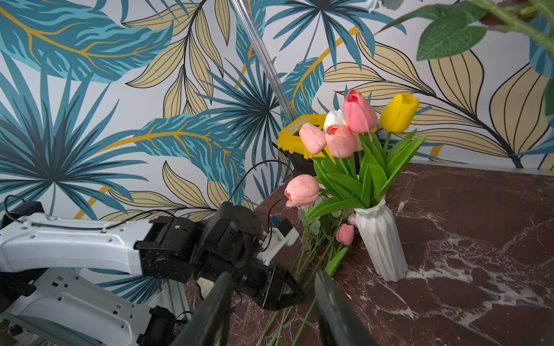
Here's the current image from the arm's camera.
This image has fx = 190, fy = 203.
From what the wrist cam shows, up or down to be dead-on the yellow tulip seen at 401,109? Answer: up
From what the wrist cam shows, up or down to be dead-on the coral-pink fabric tulip seen at 360,116? Answer: up
Give the end-effector-frame move to the pink tulip seen at 312,136, all three parts. Answer in centimeters. Round it. Answer: right 5, up 1, forward 20
Can you confirm the yellow tulip seen at 401,109 lies to the right of the end effector? Write 1 for yes and 0 for no. Answer: 1
In the direction the gripper is pointing, how far off is the coral-pink fabric tulip seen at 360,116? Answer in centimeters. Round it. Number only. Answer: 15
How much more must the gripper move forward for its fingers to be level with the bloom seen at 345,233? Answer in centimeters. Round it. Number only. Answer: 27
How far is the coral-pink fabric tulip seen at 360,116 displaced sideways from the gripper fingers? Answer in centimeters. Round it. Answer: right 10
Determine the left-right offset of the bloom seen at 345,233 from the fingertips. Answer in centimeters. Round it. Answer: right 16
